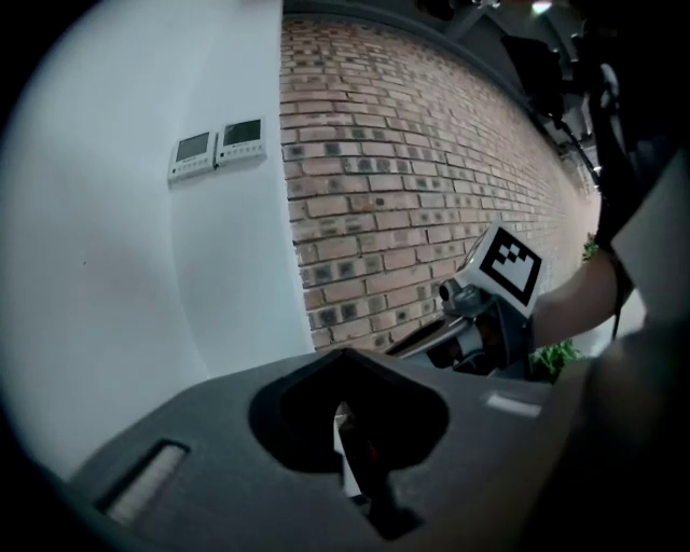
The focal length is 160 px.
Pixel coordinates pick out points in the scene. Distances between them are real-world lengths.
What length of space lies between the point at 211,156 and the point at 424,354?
39.3cm

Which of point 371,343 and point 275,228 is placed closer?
point 275,228

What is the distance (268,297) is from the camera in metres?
0.244

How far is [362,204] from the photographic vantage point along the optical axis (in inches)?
17.93

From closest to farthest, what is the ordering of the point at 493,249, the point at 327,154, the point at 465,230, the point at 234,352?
the point at 493,249, the point at 234,352, the point at 327,154, the point at 465,230

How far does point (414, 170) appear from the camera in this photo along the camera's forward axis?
487 millimetres

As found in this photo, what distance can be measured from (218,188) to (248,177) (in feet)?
0.178

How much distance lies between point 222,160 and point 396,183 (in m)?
0.469

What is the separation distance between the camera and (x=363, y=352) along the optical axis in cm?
9.8

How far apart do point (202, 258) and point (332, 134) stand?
49.4cm

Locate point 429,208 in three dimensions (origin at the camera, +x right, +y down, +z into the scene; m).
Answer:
(0.298, -0.219, 0.510)

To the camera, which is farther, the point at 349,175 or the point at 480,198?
the point at 480,198

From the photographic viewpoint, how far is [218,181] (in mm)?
211

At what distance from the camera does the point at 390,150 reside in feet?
1.520

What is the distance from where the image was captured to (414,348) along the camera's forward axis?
128 mm

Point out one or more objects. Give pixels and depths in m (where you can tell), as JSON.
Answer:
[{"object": "white wall", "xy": [129, 281]}, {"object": "brick wall", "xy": [410, 182], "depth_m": 0.486}]

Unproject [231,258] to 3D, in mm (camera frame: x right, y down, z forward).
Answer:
(-177, -21, 226)

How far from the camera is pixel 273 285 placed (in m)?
0.244
